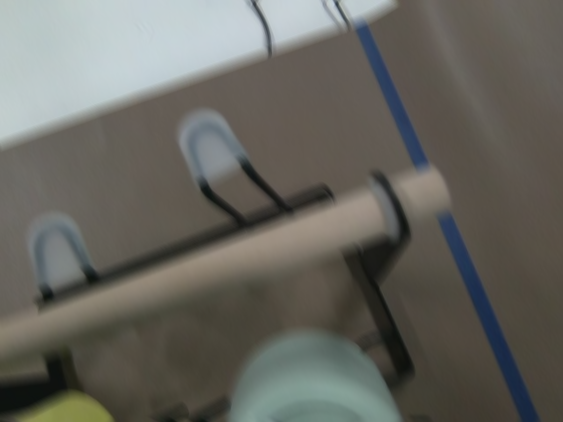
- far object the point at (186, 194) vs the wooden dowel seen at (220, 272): The point at (186, 194).
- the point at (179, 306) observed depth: 11.1 cm.
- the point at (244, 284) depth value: 11.2 cm.
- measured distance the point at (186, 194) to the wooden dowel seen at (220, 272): 21.5 cm.
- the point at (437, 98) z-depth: 30.6 cm.
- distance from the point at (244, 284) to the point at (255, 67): 26.2 cm.
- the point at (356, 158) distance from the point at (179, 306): 21.8 cm.
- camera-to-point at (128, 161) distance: 32.9 cm.
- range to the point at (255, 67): 33.3 cm.
